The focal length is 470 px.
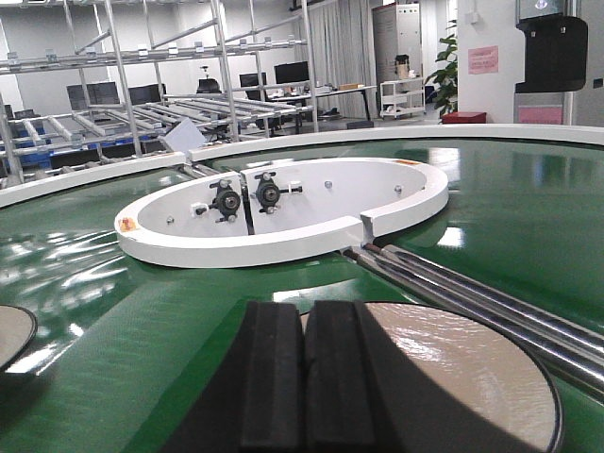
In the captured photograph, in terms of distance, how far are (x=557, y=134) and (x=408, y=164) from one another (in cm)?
50.9

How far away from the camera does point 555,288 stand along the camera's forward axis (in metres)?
0.509

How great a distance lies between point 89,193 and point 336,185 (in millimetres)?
668

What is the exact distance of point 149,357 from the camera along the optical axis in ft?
1.537

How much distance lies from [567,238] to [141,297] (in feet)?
1.868

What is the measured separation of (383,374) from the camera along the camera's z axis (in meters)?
0.085

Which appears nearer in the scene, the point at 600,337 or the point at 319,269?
the point at 600,337

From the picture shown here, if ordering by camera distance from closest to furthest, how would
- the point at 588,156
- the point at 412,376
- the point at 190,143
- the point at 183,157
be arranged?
the point at 412,376
the point at 588,156
the point at 183,157
the point at 190,143

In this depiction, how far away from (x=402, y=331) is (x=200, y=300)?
276mm

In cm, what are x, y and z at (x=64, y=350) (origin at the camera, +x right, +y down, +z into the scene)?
(-24.9, 14.7, 49.8)

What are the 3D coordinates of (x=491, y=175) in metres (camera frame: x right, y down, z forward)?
(0.405, -0.078, 0.996)

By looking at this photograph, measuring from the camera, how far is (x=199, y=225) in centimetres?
107.2

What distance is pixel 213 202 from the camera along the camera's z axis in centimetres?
109.2

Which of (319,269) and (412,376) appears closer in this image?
(412,376)

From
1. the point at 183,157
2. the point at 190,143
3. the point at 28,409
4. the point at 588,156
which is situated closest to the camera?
the point at 28,409

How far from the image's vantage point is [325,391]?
8.2cm

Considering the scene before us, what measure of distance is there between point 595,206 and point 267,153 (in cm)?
105.1

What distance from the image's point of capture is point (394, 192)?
3.441ft

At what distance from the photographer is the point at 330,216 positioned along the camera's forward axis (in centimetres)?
117.1

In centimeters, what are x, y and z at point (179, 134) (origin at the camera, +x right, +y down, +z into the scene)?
(-50.6, -32.5, 195.8)

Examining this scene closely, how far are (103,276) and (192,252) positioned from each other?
148 mm

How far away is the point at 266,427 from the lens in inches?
2.87

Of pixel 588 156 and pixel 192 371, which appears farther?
pixel 588 156
